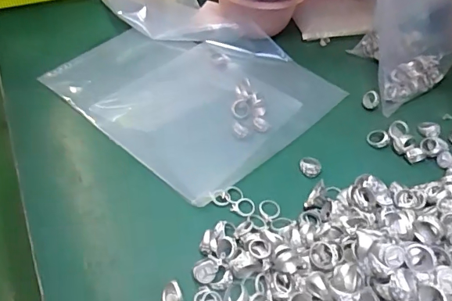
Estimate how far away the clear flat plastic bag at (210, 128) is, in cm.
62.2
